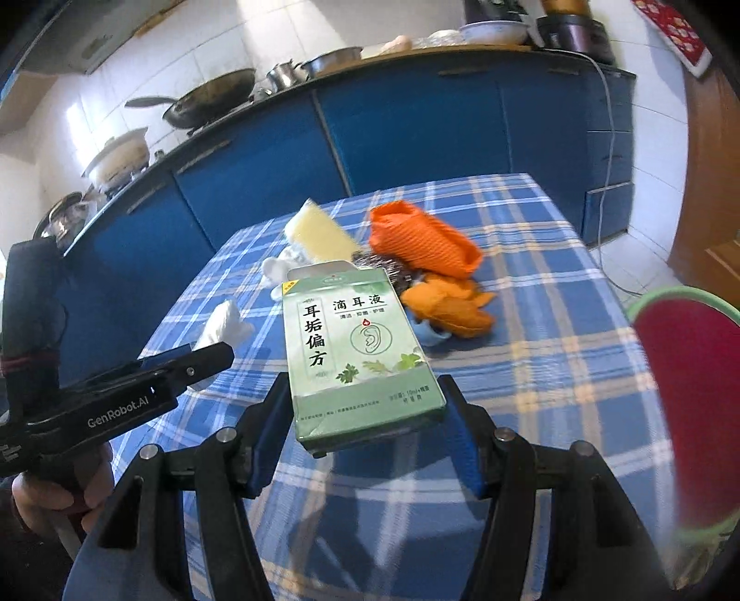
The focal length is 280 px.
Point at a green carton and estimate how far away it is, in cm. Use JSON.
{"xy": [363, 383], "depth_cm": 10.2}
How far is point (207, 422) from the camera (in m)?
0.20
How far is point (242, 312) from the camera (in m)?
0.30
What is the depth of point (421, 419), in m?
0.10
